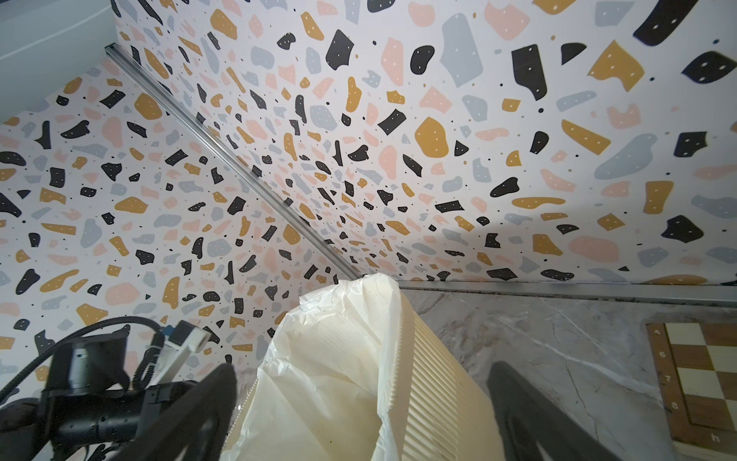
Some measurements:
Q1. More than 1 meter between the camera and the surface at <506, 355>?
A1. No

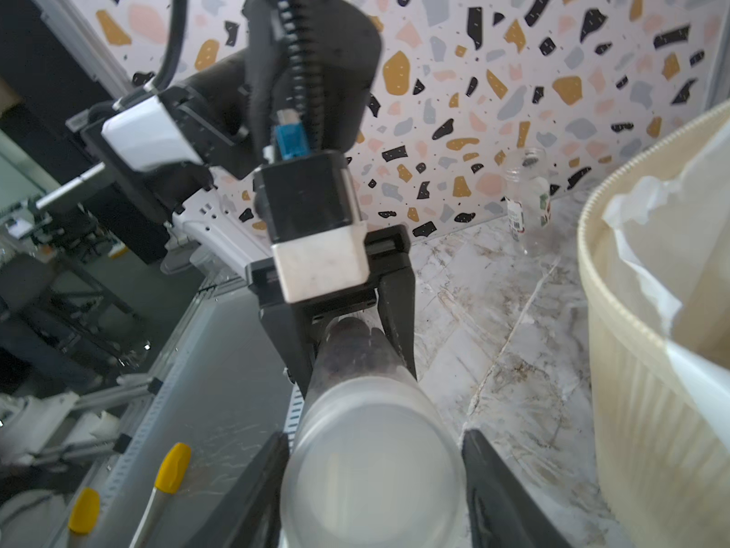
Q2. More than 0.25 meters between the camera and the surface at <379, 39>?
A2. No

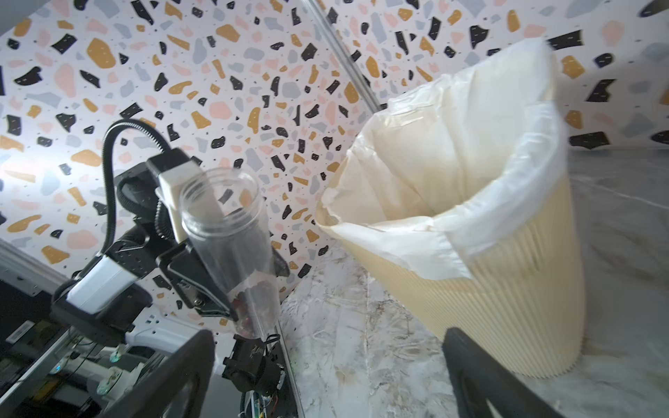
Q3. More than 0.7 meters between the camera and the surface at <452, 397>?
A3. No

